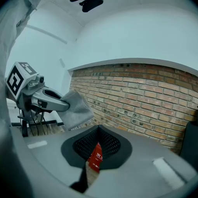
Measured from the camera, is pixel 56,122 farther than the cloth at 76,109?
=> yes
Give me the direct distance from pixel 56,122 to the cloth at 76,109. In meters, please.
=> 1.725 meters
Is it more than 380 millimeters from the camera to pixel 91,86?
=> yes
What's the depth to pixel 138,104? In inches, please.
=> 20.1 inches
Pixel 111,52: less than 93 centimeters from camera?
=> yes
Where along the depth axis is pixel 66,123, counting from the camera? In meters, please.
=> 0.162 meters
